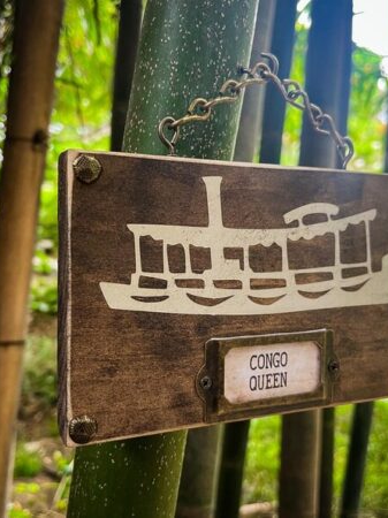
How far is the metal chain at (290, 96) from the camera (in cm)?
31.8
